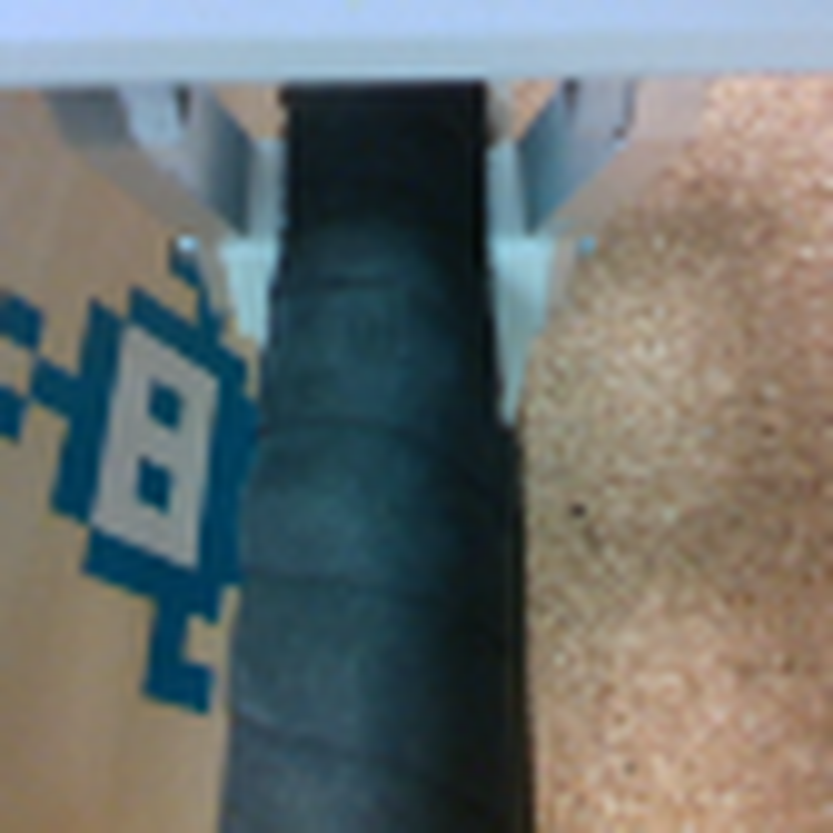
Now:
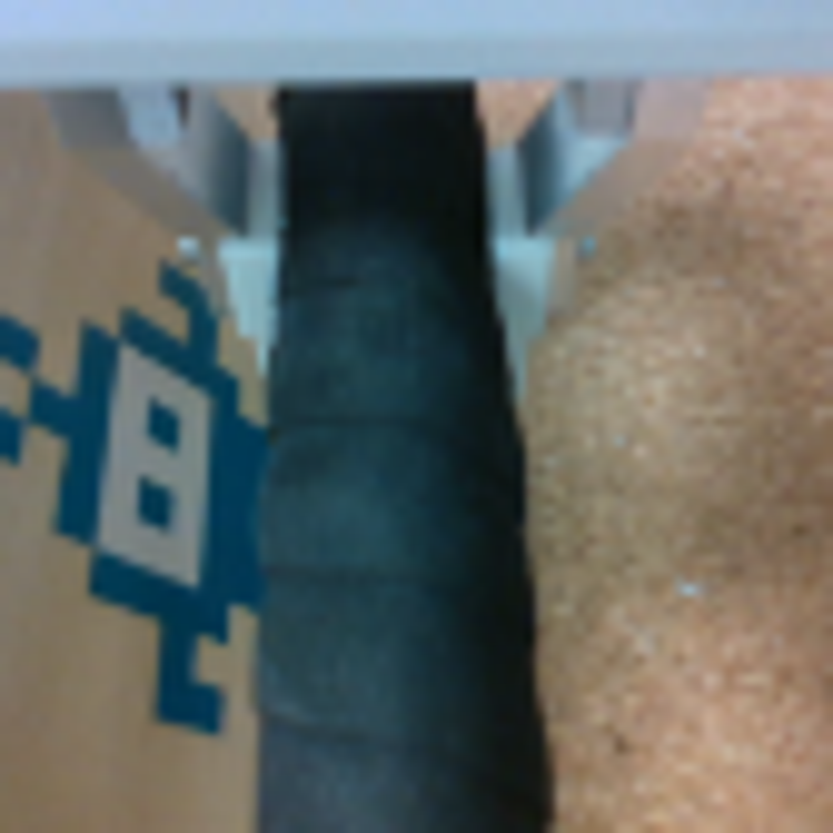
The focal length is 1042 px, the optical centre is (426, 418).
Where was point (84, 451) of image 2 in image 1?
moved
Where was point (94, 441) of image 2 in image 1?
moved
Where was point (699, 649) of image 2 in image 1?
out of view
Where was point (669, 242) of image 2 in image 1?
out of view
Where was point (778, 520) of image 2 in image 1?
out of view
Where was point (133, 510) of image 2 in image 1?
moved
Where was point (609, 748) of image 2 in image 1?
out of view
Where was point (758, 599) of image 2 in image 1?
out of view
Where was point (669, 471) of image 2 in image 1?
out of view
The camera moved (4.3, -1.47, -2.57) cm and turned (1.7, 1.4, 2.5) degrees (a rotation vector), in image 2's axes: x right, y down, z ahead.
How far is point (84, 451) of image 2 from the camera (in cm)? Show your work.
In image 1: it moved, so can't triangulate
Estimated depth ≈ 16.2 cm
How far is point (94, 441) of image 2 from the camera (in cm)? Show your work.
In image 1: it moved, so can't triangulate
Estimated depth ≈ 16.4 cm
